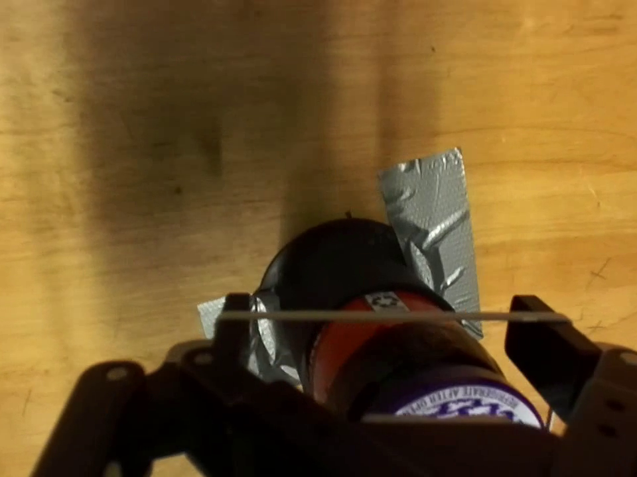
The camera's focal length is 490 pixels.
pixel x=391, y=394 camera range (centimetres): 17
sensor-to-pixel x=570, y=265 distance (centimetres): 32
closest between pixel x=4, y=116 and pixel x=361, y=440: pixel x=361, y=440
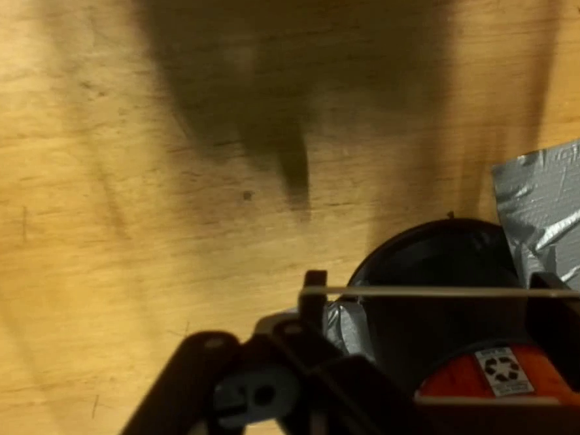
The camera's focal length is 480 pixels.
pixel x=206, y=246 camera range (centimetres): 22
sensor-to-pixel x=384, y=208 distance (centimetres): 21
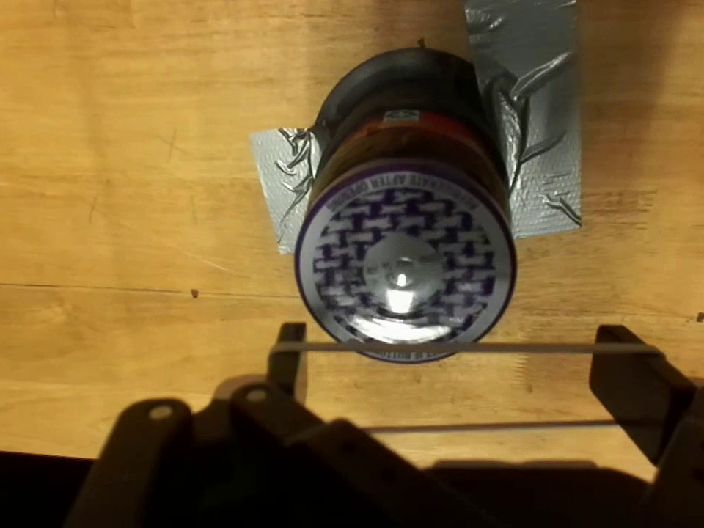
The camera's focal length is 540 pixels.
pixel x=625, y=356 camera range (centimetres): 14
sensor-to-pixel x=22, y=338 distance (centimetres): 36
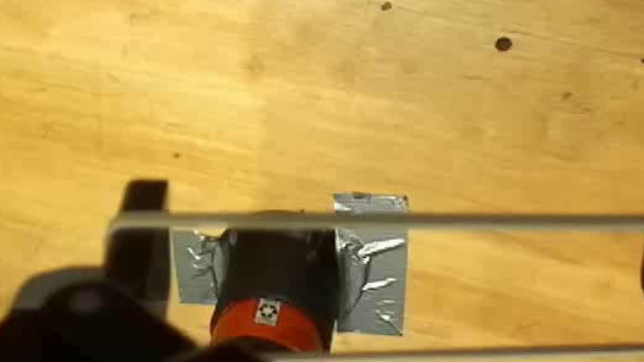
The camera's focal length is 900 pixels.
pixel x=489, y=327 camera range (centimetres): 65
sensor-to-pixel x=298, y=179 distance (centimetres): 60
